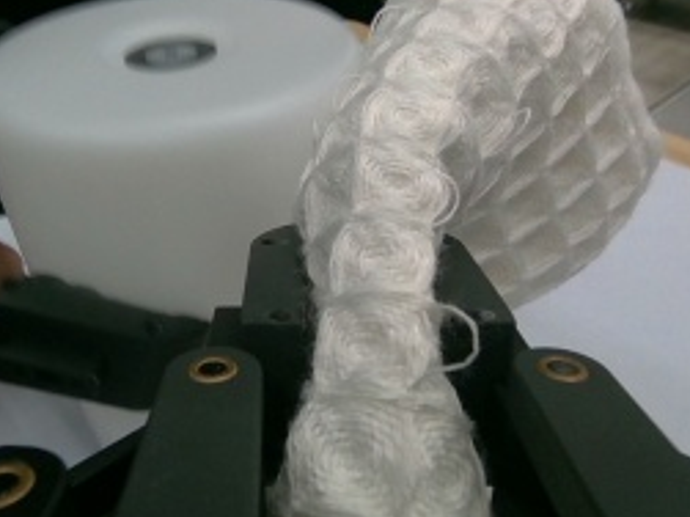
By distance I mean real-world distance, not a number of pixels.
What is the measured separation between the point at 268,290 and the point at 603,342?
22.7cm

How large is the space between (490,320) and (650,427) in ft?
0.07

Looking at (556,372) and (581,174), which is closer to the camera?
(556,372)

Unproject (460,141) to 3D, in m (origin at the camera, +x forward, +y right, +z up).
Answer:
(0.091, 0.017, 0.018)

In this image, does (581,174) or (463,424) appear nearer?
(463,424)

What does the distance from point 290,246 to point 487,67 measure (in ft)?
0.14

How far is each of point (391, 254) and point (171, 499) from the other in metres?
0.04

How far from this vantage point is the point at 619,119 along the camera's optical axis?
0.437ft

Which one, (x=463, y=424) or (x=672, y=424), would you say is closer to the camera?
(x=463, y=424)

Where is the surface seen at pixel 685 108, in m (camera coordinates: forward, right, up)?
(2.256, 1.243, 0.551)

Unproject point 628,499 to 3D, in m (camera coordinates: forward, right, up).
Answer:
(0.056, 0.025, -0.022)

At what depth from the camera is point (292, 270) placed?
0.09m

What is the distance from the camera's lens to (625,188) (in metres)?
0.15

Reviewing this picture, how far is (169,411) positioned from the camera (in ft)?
0.21

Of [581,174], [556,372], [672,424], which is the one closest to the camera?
[556,372]

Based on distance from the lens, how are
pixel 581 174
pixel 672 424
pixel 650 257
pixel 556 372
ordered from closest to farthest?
pixel 556 372, pixel 581 174, pixel 672 424, pixel 650 257

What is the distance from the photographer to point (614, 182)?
0.15m

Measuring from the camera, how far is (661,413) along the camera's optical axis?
24.7 centimetres

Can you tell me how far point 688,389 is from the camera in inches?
10.17

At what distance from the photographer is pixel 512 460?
76 millimetres

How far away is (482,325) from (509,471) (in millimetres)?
18

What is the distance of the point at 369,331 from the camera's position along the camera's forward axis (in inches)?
2.83

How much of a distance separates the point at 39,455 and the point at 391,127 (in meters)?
0.06
